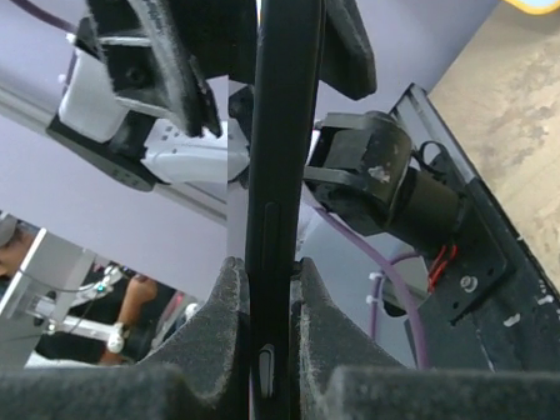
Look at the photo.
I'm trying to figure out if the case at pixel (285,93) or the point at (44,173) is closer to the camera. Which?

The case at pixel (285,93) and the point at (44,173) differ in depth, and the closer of them is the case at pixel (285,93).

What's the camera-distance offset of the point at (356,283) beyond the point at (93,110)?

In this image, the point at (356,283) is behind the point at (93,110) by roughly 132 mm.

the point at (103,406) further from lens than the point at (441,211)
Answer yes or no.

No.

From where the camera stands, is the point at (413,340) or the point at (526,310) closer?

Between the point at (413,340) and the point at (526,310), the one that comes first in depth is the point at (526,310).

How long would a straight line from the point at (356,283) to the point at (93,110) be?

The straight-line distance between the point at (356,283) and the point at (93,110) is 333 mm.

